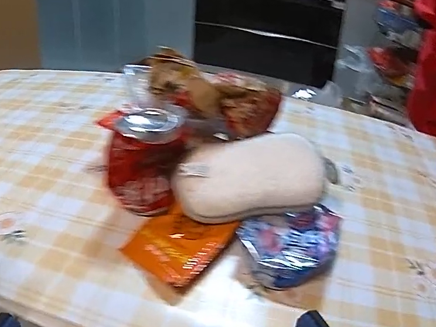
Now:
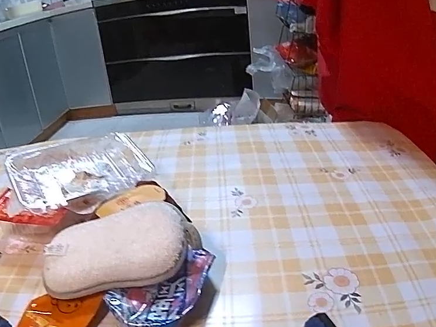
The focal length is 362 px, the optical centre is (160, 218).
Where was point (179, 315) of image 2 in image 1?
[314, 264]
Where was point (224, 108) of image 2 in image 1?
[308, 94]
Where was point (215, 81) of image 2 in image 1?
[296, 67]
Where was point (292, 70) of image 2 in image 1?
[379, 76]
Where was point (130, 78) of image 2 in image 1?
[214, 42]
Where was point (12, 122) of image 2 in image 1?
[90, 55]
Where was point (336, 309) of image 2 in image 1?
[432, 297]
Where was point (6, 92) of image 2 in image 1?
[91, 25]
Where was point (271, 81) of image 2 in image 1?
[355, 81]
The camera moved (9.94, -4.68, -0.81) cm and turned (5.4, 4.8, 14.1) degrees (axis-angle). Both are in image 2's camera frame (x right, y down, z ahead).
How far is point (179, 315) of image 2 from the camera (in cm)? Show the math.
Match in image 1: (314, 264)
Lens distortion: too large to triangulate
Depth: about 30.1 cm
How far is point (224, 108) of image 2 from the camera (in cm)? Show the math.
Match in image 1: (308, 94)
Lens distortion: too large to triangulate
Depth: about 147.7 cm
